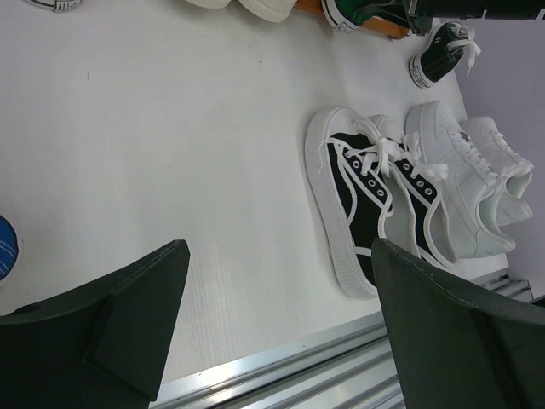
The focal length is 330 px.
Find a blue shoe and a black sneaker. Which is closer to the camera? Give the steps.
Blue shoe: pixel (8, 236), depth ≈ 20.9 cm
Black sneaker: pixel (447, 43), depth ≈ 62.7 cm
Compare the depths: 20.9 < 62.7
Answer: blue shoe
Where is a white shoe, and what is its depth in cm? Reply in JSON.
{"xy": [472, 189], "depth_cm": 48.1}
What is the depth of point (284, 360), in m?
0.35
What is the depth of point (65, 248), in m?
0.26
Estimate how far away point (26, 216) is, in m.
0.25
